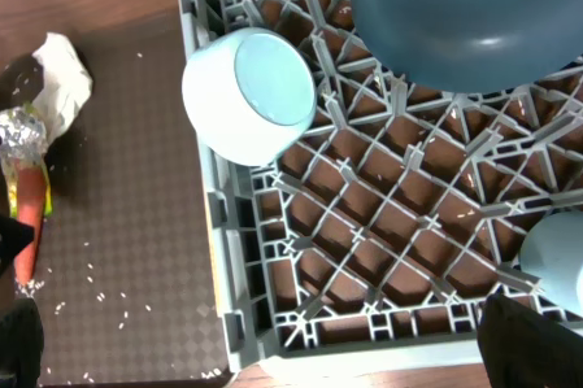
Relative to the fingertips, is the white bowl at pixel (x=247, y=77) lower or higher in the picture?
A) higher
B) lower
A
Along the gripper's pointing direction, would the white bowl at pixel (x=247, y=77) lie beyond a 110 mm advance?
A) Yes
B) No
A
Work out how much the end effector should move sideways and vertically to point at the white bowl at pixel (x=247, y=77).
15 mm to the left, 7 mm up
